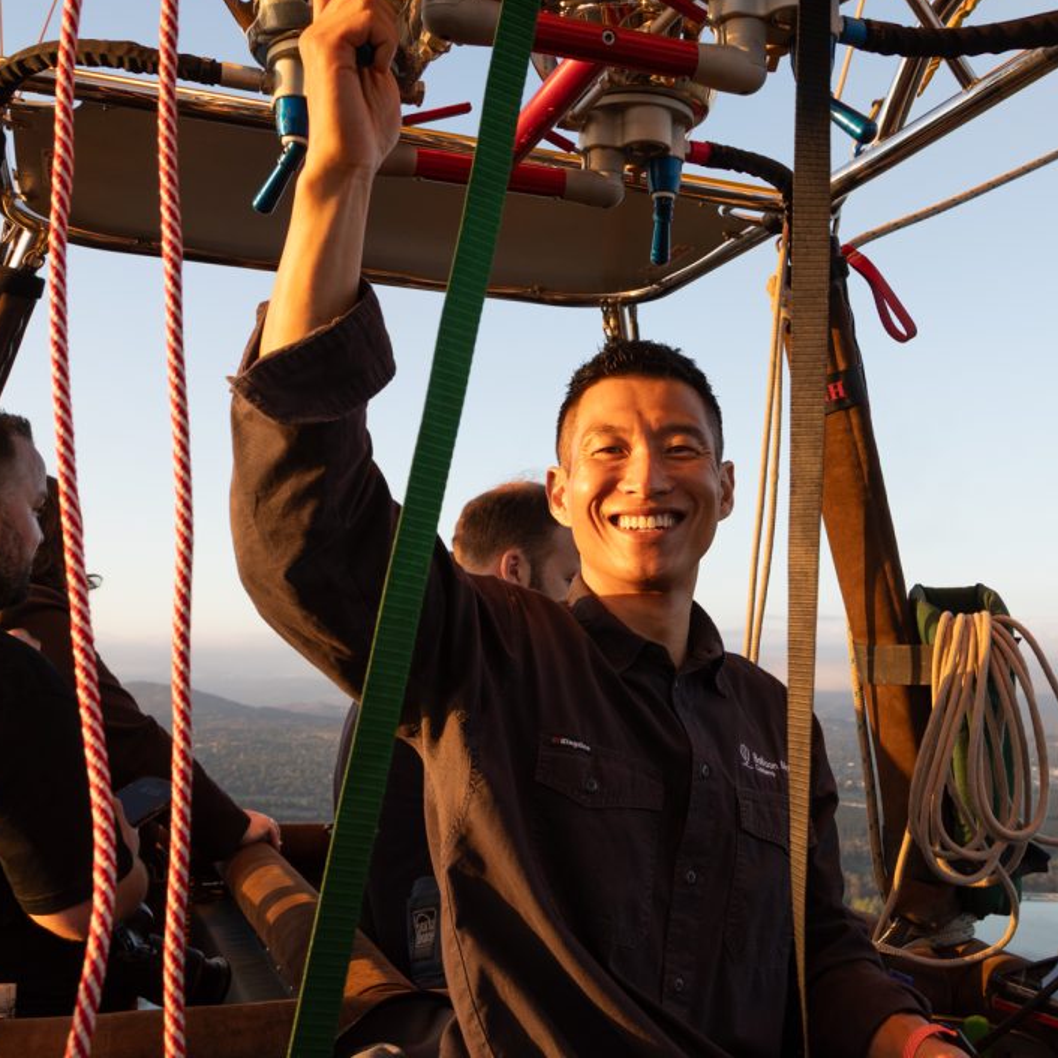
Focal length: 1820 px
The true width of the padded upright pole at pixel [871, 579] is 0.09 metres.
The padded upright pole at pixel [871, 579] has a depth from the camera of 2.60 metres.
